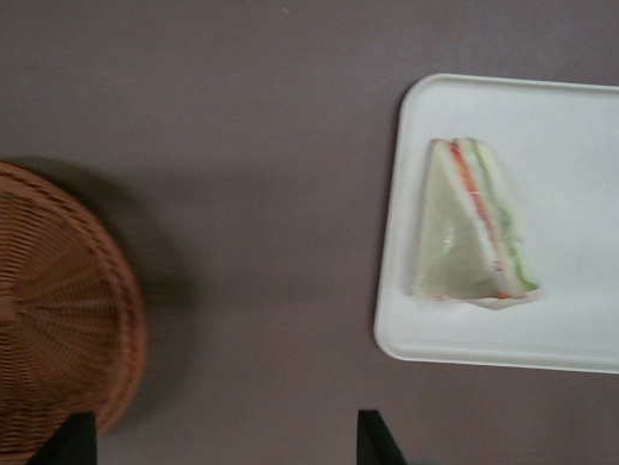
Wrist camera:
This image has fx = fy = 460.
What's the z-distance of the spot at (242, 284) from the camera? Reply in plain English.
Measured from the camera, the spot at (242, 284) is 17.3 inches away.
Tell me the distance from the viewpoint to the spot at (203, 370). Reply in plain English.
The depth of the spot at (203, 370) is 18.1 inches.
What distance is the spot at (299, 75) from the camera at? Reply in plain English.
The z-distance from the camera to the spot at (299, 75) is 15.6 inches.
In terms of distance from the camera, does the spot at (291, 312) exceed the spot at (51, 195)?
yes
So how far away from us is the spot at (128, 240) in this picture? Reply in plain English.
Seen from the camera, the spot at (128, 240) lies at a depth of 16.8 inches.
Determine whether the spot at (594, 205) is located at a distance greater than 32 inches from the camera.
no
